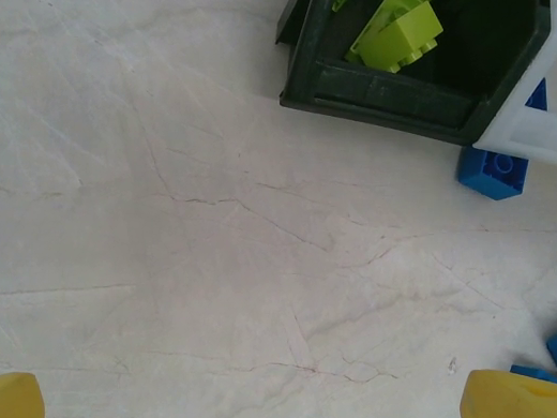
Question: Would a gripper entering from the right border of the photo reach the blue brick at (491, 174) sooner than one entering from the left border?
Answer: Yes

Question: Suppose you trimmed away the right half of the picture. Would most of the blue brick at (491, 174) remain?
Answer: No

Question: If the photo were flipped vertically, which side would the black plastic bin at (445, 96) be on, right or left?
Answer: Right

